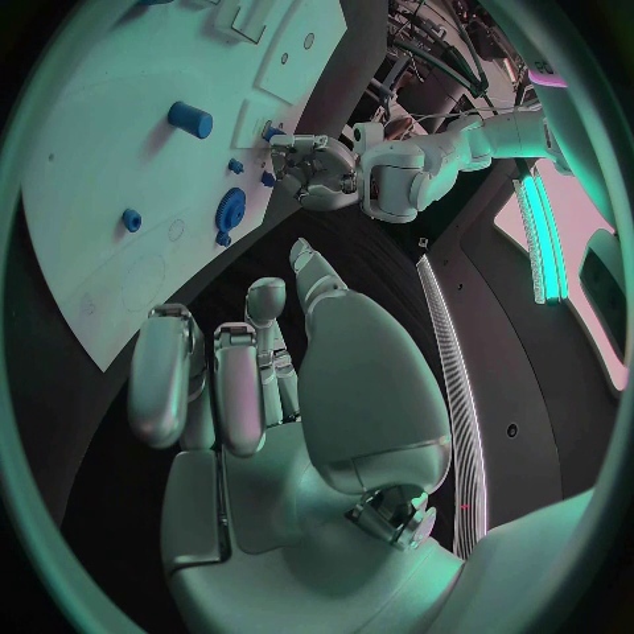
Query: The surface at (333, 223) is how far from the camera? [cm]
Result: The depth is 161.3 centimetres.
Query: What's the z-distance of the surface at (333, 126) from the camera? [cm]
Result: Its depth is about 42.2 centimetres.
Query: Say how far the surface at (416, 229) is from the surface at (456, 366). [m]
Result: It's about 1.748 metres.
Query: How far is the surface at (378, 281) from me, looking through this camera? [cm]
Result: The camera is 151.8 centimetres from the surface at (378, 281).
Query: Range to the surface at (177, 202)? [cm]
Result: 13.7 centimetres, roughly.
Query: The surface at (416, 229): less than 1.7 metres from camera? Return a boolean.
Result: False
